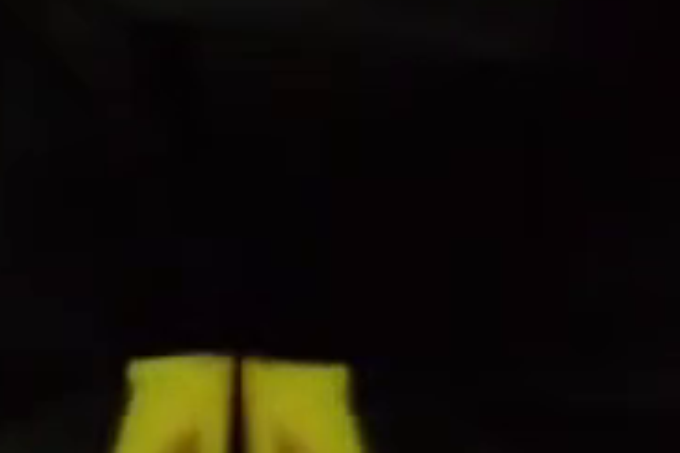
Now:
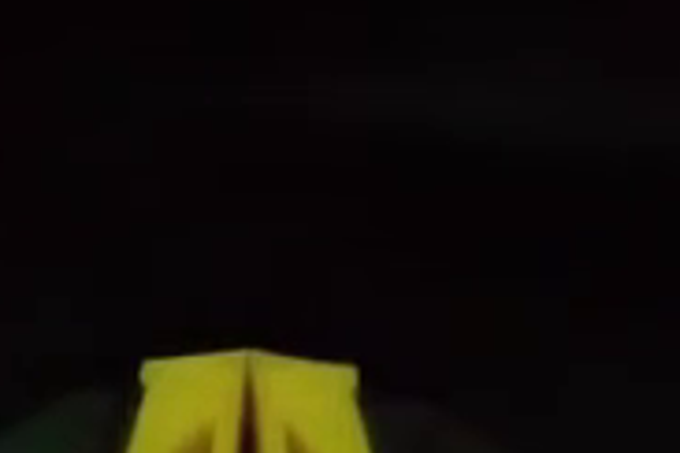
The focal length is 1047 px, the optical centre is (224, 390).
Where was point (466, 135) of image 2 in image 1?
out of view
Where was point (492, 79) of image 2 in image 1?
out of view
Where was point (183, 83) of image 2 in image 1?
out of view
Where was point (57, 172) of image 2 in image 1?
out of view
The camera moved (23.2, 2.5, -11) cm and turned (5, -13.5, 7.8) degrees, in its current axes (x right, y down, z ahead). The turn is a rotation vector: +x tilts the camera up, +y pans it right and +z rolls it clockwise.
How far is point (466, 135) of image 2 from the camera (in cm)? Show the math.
In image 1: out of view, so can't triangulate
Depth ≈ 30.1 cm
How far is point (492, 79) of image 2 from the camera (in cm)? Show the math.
In image 1: out of view, so can't triangulate
Depth ≈ 30.5 cm
